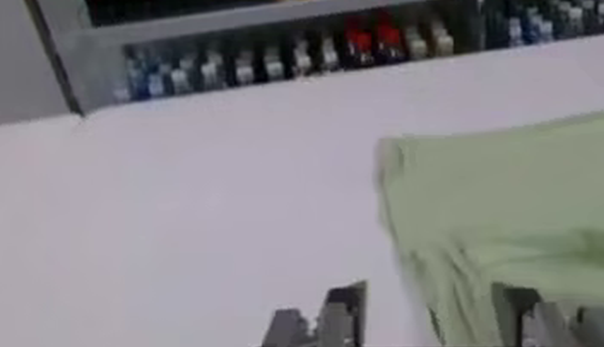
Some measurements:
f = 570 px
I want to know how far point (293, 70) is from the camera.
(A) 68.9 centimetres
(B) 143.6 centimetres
B
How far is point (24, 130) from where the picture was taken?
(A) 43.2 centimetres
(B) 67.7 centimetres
B
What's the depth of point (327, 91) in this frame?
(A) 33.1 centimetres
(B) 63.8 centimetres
B
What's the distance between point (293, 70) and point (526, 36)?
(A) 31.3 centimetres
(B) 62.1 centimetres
B
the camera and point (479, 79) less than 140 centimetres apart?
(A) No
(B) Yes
B
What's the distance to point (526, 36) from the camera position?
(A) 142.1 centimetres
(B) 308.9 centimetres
A
